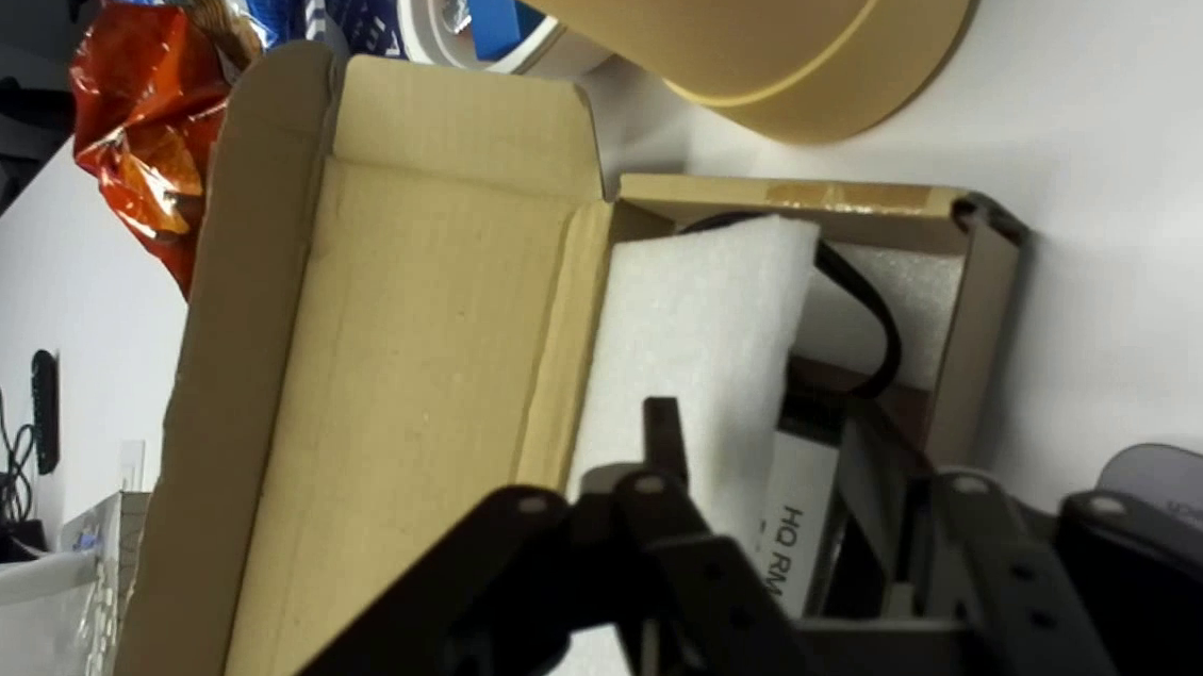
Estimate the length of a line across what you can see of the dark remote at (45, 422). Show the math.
Physical size ≈ 17.0 cm
Edges: (44, 350), (47, 473)
Apparent size = √((47 - 44)² + (473 - 350)²) = 123 px
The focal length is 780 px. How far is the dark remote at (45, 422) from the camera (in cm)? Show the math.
Distance from the camera = focal length · physical size / apparent size = 780 · 17.0 / 123 = 107.8 cm
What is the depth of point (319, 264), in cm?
30.6
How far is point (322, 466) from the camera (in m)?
0.304
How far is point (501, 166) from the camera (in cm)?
28.4
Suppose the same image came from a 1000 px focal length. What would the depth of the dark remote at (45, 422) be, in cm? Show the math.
Distance from the camera = focal length · physical size / apparent size = 1000 · 17.0 / 123 = 138.2 cm
